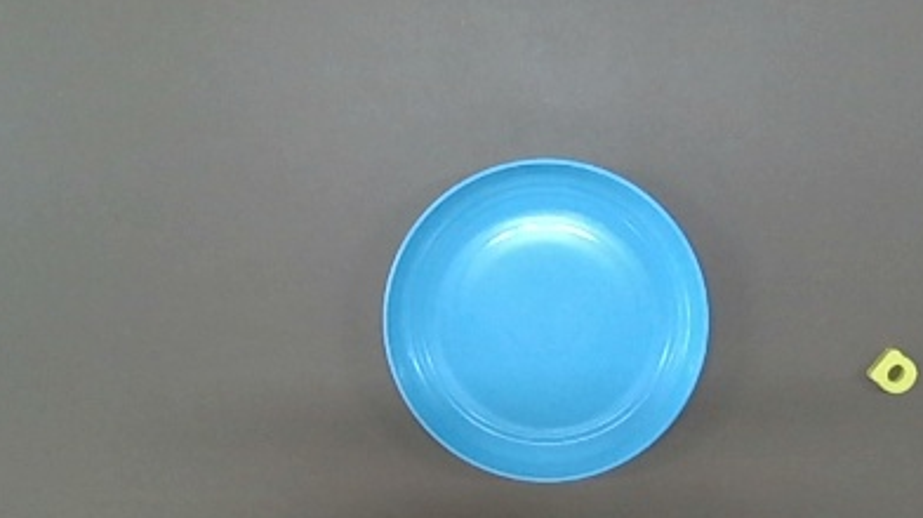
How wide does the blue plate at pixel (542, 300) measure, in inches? 7.7
